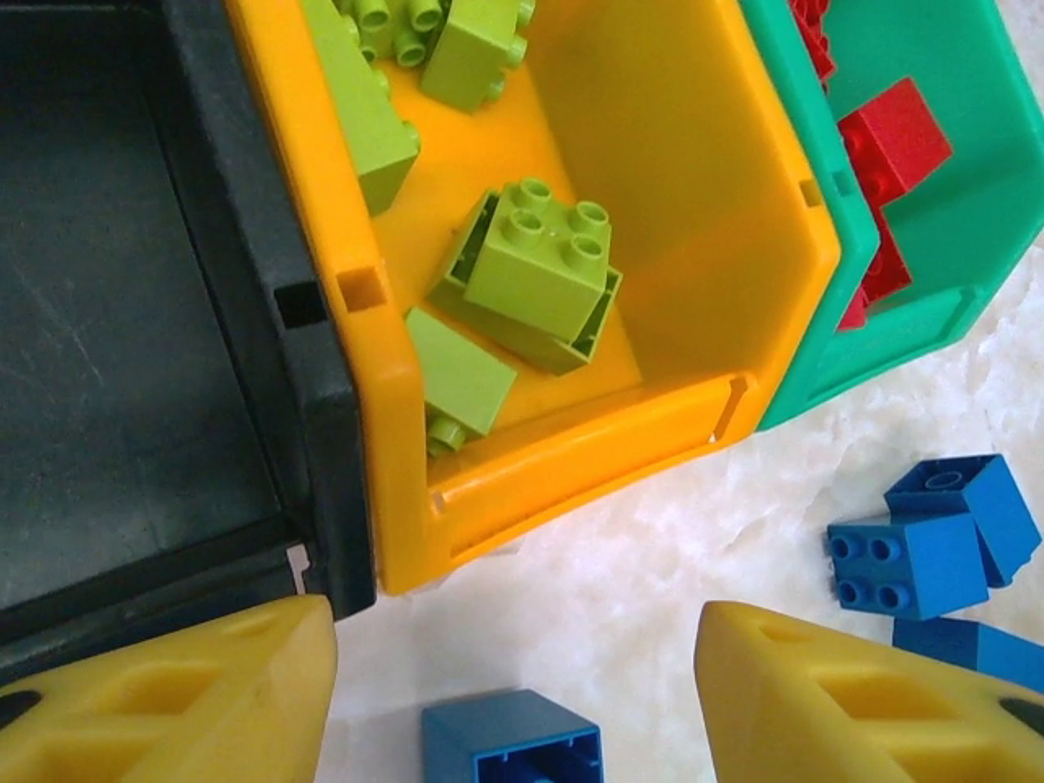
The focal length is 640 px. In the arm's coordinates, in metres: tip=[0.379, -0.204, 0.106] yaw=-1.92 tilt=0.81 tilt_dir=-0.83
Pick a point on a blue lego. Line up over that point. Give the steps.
Blue lego: at (501, 738)
Going straight down, the gripper lands at: (407, 605)
Offset right in the image ≈ 0.023 m
Offset up in the image ≈ -0.029 m
Image right, in the arm's axes = (cos(yaw), sin(yaw)) = (cos(-1.92), sin(-1.92)) = (-0.342, -0.940)
Image up, in the arm's axes = (-sin(yaw), cos(yaw)) = (0.940, -0.342)
Move = offset right × image right + offset up × image up = 0.023 × (-0.342, -0.940) + (-0.029) × (0.940, -0.342) = (-0.035, -0.012) m
New position = tip + move = (0.379, -0.204) + (-0.035, -0.012) = (0.344, -0.216) m
Distance to move = √((-0.035)² + (-0.012)²) = 0.037 m
Lined up to begin with (within 0.02 m)? 0.037 ≥ 0.02, so no
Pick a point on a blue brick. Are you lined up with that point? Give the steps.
Blue brick: at (919, 570)
Going straight down, the gripper lands at: (407, 605)
Offset right in the image ≈ 0.177 m
Offset up in the image ≈ 0.007 m
Image right, in the arm's axes = (cos(yaw), sin(yaw)) = (cos(-1.92), sin(-1.92)) = (-0.342, -0.940)
Image up, in the arm's axes = (-sin(yaw), cos(yaw)) = (0.940, -0.342)
Move = offset right × image right + offset up × image up = 0.177 × (-0.342, -0.940) + 0.007 × (0.940, -0.342) = (-0.054, -0.169) m
New position = tip + move = (0.379, -0.204) + (-0.054, -0.169) = (0.325, -0.373) m
Distance to move = √((-0.054)² + (-0.169)²) = 0.177 m
Lined up (within 0.02 m)? 0.177 ≥ 0.02, so no
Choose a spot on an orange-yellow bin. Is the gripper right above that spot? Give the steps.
Orange-yellow bin: at (643, 110)
Going straight down, the gripper lands at: (407, 605)
Offset right in the image ≈ 0.057 m
Offset up in the image ≈ 0.135 m
Image right, in the arm's axes = (cos(yaw), sin(yaw)) = (cos(-1.92), sin(-1.92)) = (-0.342, -0.940)
Image up, in the arm's axes = (-sin(yaw), cos(yaw)) = (0.940, -0.342)
Move = offset right × image right + offset up × image up = 0.057 × (-0.342, -0.940) + 0.135 × (0.940, -0.342) = (0.107, -0.100) m
New position = tip + move = (0.379, -0.204) + (0.107, -0.100) = (0.486, -0.304) m
Distance to move = √(0.107² + (-0.100)²) = 0.146 m
Lined up (within 0.02 m)? 0.146 ≥ 0.02, so no
